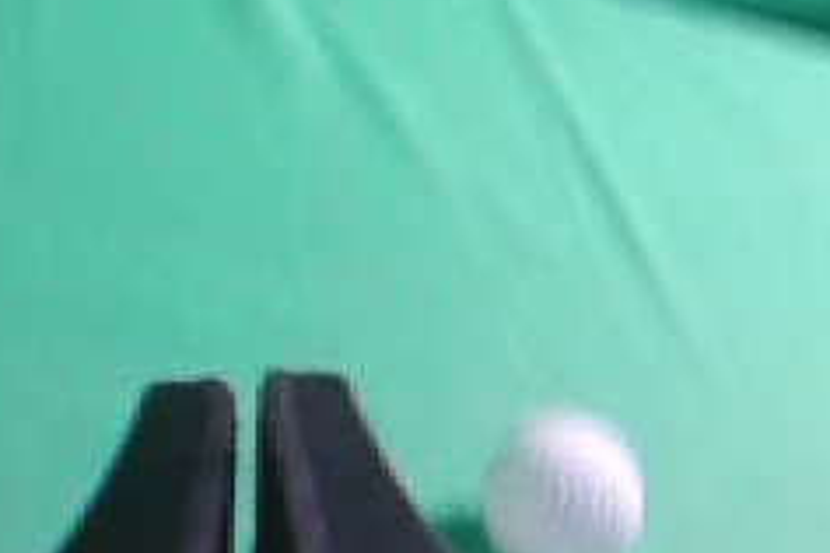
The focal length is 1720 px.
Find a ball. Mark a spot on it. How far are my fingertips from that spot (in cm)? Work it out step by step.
Where the fingertips would meet: at (261, 508), depth: about 12.0 cm
Ball: at (565, 495), depth: about 42.7 cm
Ahead = object depth - fingertip depth = 42.7 - 12.0 = 30.7 cm
Right of the fingertips: about 8.1 cm
Down from the fingertips: about 7.7 cm
Total distance = sqrt(ahead^2 + right^2 + down^2) = sqrt(30.7^2 + 8.1^2 + 7.7^2) = 32.7 cm
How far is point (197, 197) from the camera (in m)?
0.541
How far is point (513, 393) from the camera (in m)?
0.510
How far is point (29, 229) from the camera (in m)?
0.495
